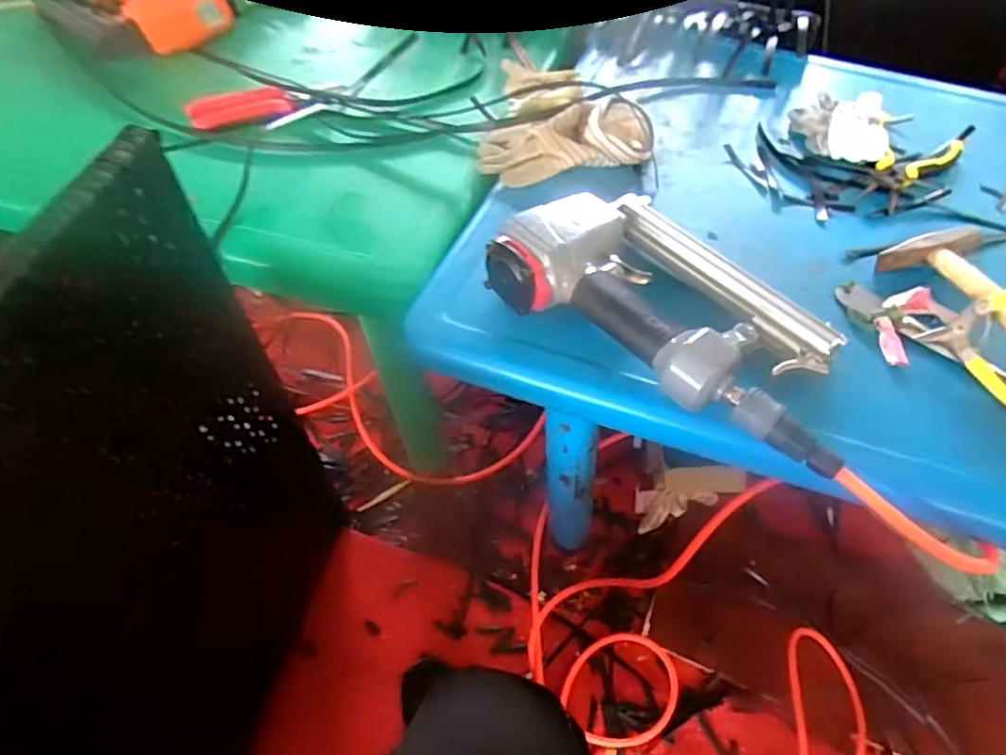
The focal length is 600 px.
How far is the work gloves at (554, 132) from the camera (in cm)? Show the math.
Endpoints: (478, 142), (654, 141)
Physical span: about 17.8 cm
Span in the image = sqrt((654 - 478)^2 + (142 - 141)^2) = 176 px
Depth = focal length * physical span / span in the image = 600 * 17.8 / 176 = 60.7 cm
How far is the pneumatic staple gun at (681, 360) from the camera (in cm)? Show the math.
Endpoints: (485, 258), (843, 465)
Physical span: about 30.7 cm
Span in the image = sqrt((843 - 485)^2 + (465 - 258)^2) = 414 px
Depth = focal length * physical span / span in the image = 600 * 30.7 / 414 = 44.5 cm
